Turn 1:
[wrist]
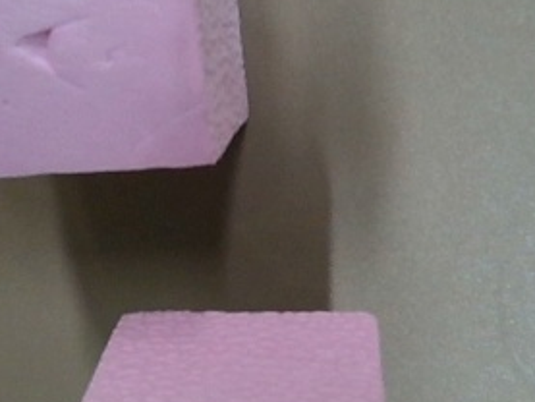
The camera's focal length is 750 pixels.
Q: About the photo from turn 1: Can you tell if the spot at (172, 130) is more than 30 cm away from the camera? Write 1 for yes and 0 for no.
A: 0
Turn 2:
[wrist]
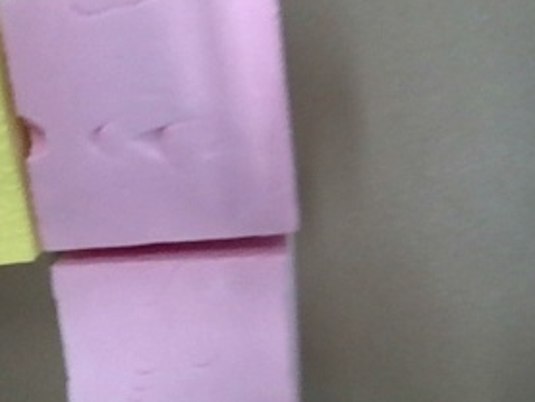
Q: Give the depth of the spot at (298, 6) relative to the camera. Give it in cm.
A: 21.9 cm
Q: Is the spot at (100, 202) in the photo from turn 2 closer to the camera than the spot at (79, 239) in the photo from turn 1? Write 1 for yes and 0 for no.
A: 1
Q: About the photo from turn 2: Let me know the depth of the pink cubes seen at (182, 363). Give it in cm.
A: 18.5 cm
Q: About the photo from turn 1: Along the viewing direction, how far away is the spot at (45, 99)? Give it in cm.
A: 14.4 cm
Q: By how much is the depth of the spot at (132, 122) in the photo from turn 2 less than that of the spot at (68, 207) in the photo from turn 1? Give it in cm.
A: 4.0 cm
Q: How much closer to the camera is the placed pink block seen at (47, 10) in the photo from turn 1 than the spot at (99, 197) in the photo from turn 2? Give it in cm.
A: 3.6 cm
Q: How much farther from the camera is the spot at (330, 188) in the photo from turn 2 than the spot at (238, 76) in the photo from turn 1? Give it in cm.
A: 4.9 cm
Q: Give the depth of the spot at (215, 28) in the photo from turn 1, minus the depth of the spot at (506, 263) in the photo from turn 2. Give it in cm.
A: -7.9 cm
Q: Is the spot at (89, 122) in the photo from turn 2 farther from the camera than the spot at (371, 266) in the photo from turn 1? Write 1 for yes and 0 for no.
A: 0
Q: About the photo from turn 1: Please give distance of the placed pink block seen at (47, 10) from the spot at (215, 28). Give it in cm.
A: 3.5 cm
